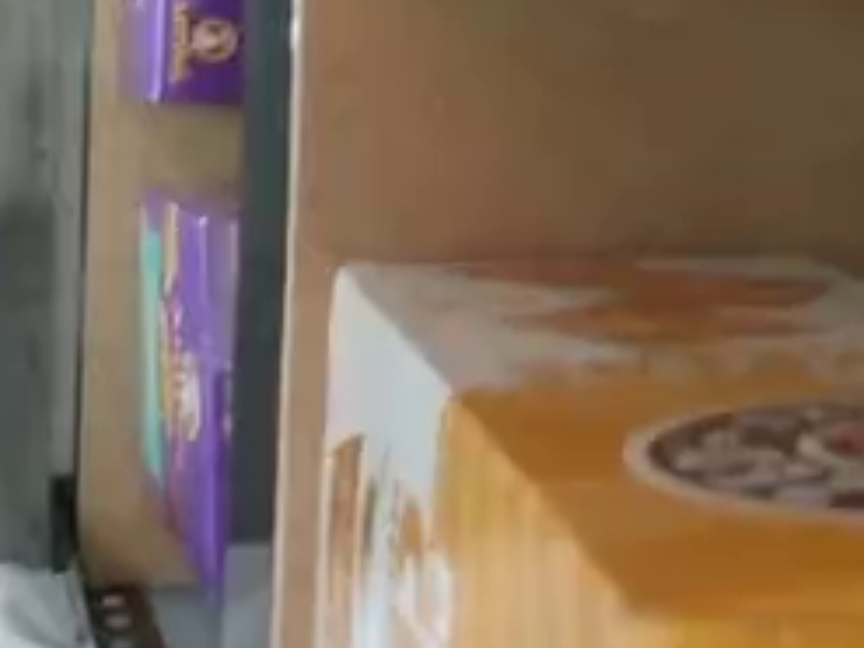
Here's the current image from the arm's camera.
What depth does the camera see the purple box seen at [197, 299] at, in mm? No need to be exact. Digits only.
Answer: 790
